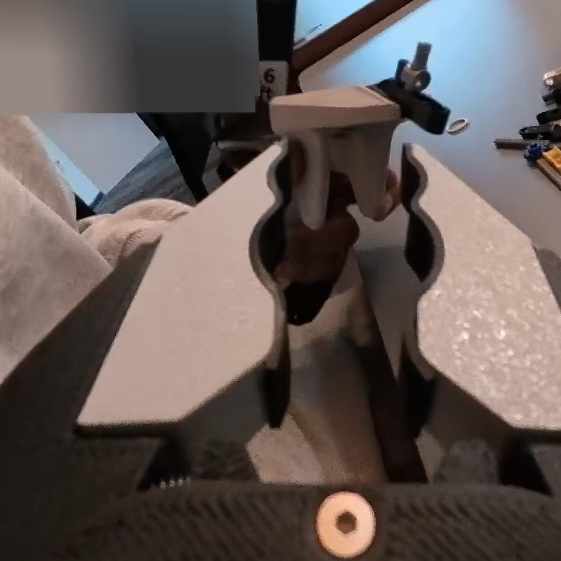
How far away does the surface at (181, 306) sit from the point where this was shot?
=> around 8.5 cm
How far away does the table at (519, 250) sit from the point where this was shot?
=> around 8.7 cm
How far away does the surface at (151, 266) sit from the point where this was shot?
=> around 9.3 cm
How far away does the surface at (163, 427) sit from the point where this was shot?
=> around 7.0 cm
How far away does the surface at (27, 142) sit from the point where this was shot?
=> around 28.9 cm
How far away does the surface at (512, 137) sit from the point where this was shot?
=> around 28.2 cm
How far does the camera sit from the surface at (213, 406)?
=> around 7.2 cm
